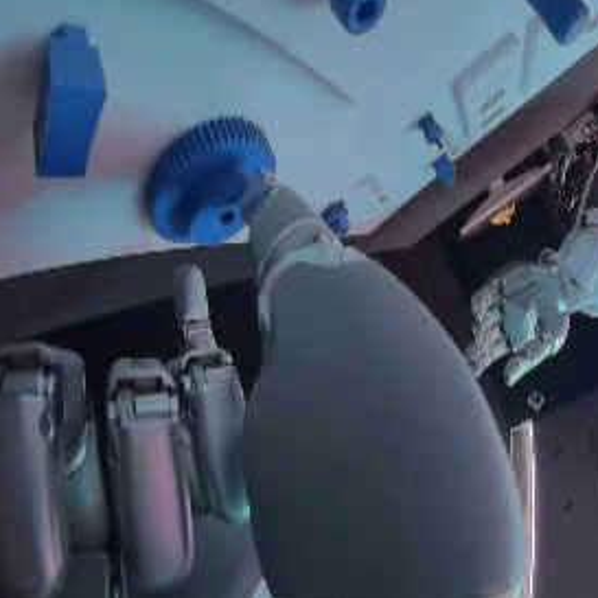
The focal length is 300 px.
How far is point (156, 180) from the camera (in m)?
0.106
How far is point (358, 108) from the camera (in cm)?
13.3
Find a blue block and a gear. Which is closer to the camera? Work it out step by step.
Blue block: pixel (69, 97), depth ≈ 4.2 cm
Gear: pixel (211, 178), depth ≈ 11.0 cm
Comparison: 4.2 < 11.0
Answer: blue block
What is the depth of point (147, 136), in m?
0.091
